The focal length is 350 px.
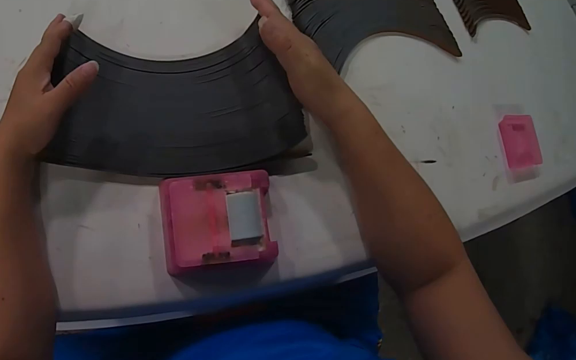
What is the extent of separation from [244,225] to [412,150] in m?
0.264

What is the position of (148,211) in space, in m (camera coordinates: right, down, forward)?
(-0.145, 0.034, 0.349)

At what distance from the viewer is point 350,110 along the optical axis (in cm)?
36.7

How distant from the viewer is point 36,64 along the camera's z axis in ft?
0.874

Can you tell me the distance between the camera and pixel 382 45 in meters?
0.483

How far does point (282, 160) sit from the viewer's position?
0.398 metres

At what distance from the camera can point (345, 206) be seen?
1.381ft

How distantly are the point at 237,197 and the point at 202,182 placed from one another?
37 millimetres

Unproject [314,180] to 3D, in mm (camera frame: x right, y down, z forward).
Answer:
(31, 0, 414)

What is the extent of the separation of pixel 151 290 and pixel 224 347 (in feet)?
0.378

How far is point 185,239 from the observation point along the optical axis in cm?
32.1

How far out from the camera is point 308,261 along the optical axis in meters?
0.389

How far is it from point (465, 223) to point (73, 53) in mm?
574

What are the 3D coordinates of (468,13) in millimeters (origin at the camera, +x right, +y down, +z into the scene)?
(374, -304, 570)

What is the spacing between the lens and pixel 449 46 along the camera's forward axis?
53.4 centimetres

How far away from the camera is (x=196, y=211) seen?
332 millimetres
